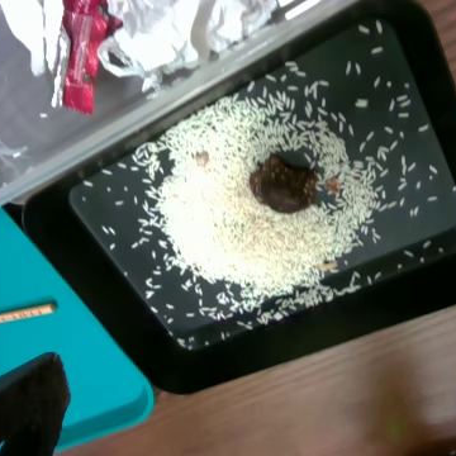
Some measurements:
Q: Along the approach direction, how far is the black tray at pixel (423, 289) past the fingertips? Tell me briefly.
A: Estimated 6.7 inches.
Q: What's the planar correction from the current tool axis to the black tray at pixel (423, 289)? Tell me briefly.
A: Move 4.4 inches right and 3.4 inches down.
